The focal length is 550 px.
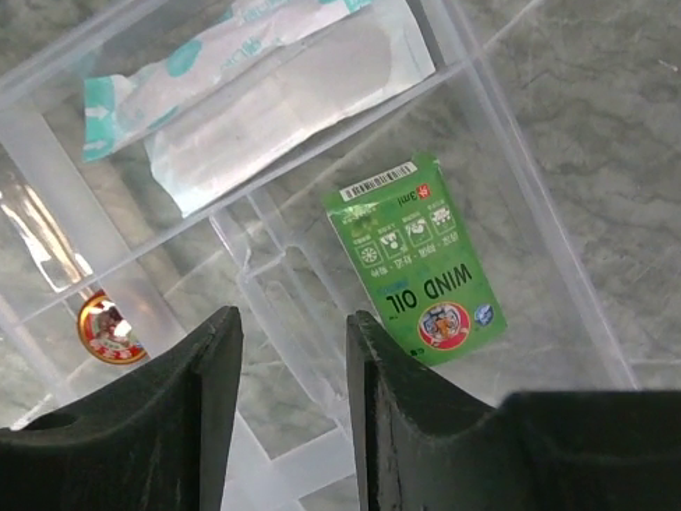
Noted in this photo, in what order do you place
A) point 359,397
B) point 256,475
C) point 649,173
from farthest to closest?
point 256,475, point 649,173, point 359,397

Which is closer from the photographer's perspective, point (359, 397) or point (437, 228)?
point (359, 397)

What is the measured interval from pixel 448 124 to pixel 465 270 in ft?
0.149

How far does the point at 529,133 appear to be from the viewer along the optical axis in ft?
0.560

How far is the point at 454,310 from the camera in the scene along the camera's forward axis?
16.1cm

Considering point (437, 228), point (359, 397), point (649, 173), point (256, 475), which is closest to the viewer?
point (359, 397)

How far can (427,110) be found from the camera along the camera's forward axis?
0.168m

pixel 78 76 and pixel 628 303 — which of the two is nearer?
pixel 78 76

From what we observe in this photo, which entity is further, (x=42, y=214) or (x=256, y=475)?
(x=256, y=475)

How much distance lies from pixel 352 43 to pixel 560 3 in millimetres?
62

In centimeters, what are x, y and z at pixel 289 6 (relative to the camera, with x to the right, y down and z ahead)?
(-1.3, -6.5, 14.3)

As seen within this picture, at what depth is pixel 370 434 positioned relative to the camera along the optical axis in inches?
3.87

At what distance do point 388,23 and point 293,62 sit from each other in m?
0.030

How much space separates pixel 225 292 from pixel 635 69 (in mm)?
144

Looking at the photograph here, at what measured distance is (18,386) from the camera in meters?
0.189

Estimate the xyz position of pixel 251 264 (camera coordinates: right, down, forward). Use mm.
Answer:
(-29, 3, 179)

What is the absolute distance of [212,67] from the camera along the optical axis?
0.144 m

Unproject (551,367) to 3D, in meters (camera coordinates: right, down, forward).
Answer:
(0.073, 0.039, 0.192)

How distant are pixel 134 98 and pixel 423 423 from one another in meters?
0.125

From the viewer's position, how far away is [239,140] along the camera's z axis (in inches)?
6.31

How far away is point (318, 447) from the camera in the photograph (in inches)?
7.78

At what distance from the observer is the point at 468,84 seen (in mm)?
166

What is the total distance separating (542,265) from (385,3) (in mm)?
96
